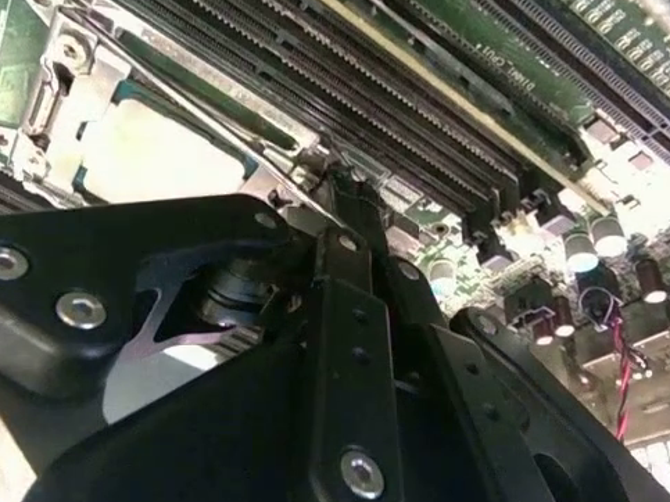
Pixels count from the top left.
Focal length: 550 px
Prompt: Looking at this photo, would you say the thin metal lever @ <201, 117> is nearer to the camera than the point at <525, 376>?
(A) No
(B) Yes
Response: (A) No

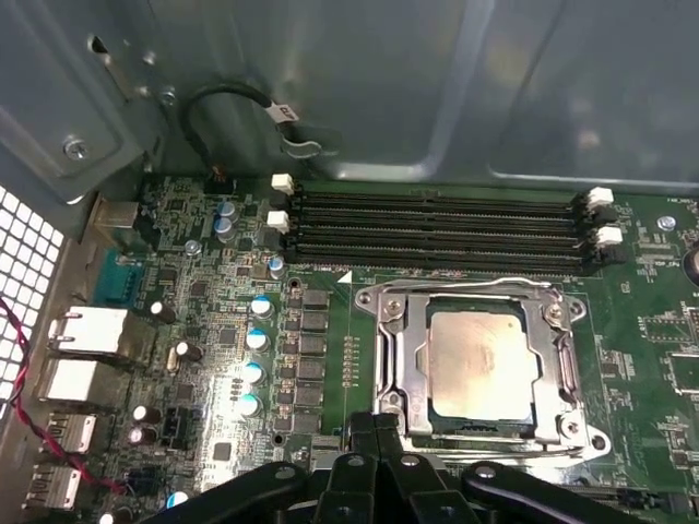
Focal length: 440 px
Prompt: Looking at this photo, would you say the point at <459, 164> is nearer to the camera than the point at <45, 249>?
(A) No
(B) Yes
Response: (A) No

